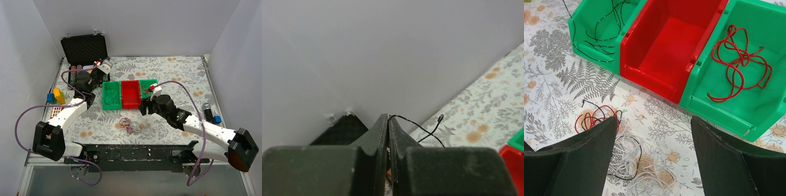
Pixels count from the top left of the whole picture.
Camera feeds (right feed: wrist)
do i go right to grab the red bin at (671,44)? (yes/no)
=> yes
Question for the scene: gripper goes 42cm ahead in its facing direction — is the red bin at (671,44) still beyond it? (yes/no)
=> no
